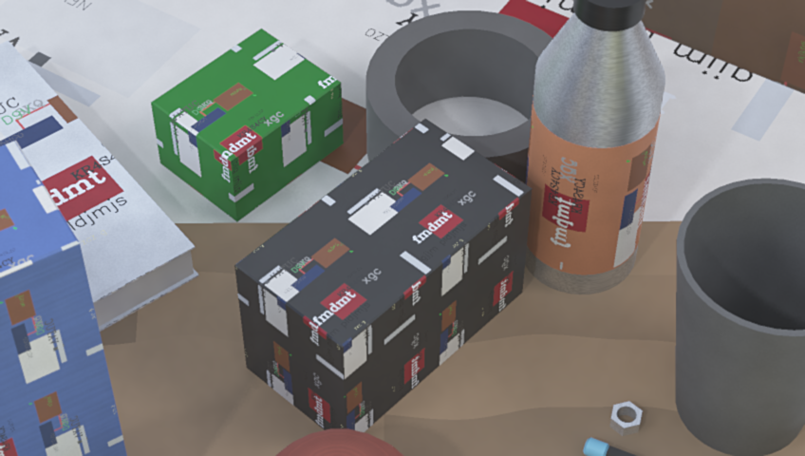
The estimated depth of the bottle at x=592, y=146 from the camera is 71.6 cm.
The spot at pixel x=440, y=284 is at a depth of 71.8 cm.
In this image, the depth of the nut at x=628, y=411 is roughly 74.4 cm.
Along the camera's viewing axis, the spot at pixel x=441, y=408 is 74.9 cm out.
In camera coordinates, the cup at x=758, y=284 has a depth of 73.7 cm.
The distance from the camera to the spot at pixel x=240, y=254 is 80.9 cm.
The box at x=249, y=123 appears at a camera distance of 80.6 cm.
